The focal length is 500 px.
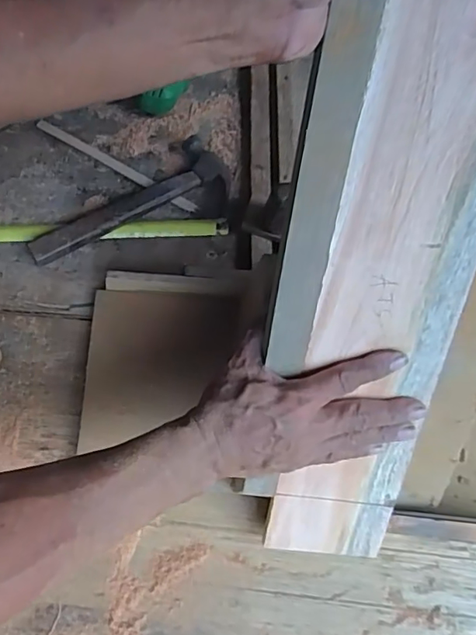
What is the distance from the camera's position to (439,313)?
412mm

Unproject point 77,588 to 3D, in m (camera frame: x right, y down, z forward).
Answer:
(-0.159, 0.256, 0.468)

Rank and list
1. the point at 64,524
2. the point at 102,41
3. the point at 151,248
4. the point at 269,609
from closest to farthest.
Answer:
the point at 102,41
the point at 64,524
the point at 269,609
the point at 151,248

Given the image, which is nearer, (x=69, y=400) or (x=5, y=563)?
(x=5, y=563)

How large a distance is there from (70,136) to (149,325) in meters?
0.30

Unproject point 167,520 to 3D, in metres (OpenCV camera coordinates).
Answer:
(-0.079, 0.199, 0.507)

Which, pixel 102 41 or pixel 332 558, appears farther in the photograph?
pixel 332 558

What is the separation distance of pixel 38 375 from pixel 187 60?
368 mm

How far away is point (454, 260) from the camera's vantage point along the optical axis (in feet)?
1.29

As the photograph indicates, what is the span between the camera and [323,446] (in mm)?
421

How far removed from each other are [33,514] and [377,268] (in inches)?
11.16

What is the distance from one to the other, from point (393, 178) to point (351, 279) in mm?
74

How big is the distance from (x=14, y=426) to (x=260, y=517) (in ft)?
0.87

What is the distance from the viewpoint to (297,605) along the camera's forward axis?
512 millimetres

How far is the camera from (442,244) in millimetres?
387

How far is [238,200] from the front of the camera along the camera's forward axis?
629mm

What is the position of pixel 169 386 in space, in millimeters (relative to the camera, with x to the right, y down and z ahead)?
(-79, 70, 523)

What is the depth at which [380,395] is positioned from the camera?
43.8cm

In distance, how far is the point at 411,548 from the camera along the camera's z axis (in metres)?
0.55

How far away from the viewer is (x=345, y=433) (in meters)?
0.42

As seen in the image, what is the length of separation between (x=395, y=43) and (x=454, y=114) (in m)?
0.06

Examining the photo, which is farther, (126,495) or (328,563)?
(328,563)

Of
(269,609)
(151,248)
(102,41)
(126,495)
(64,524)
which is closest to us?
(102,41)
